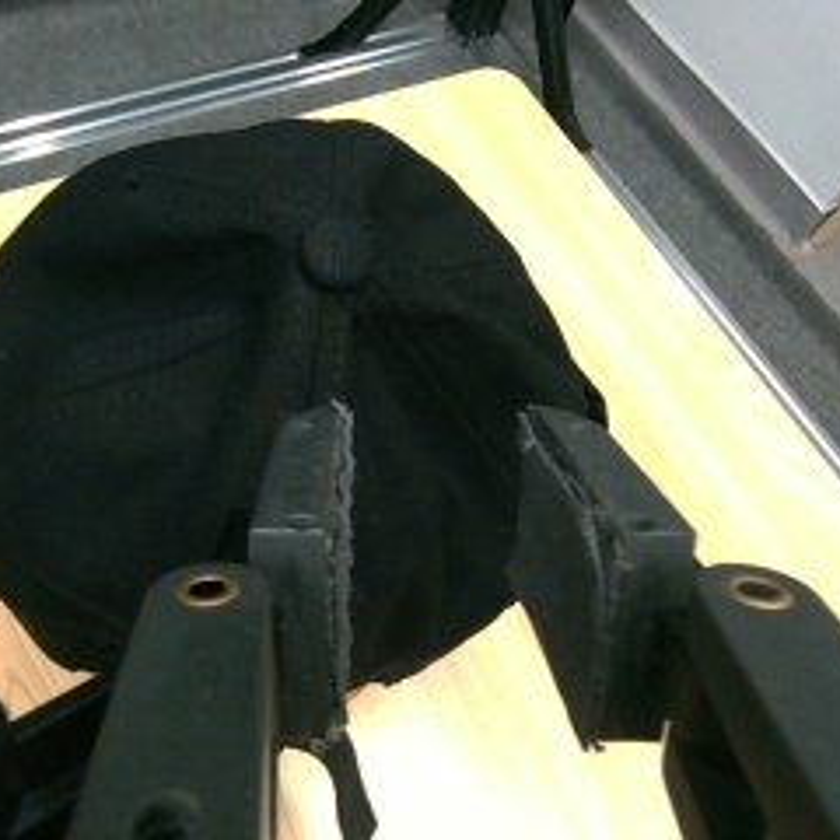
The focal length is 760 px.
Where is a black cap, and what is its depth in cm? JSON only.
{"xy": [260, 271], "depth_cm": 16.9}
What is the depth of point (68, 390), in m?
0.18
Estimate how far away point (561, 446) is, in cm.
9.3
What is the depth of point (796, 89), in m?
1.31
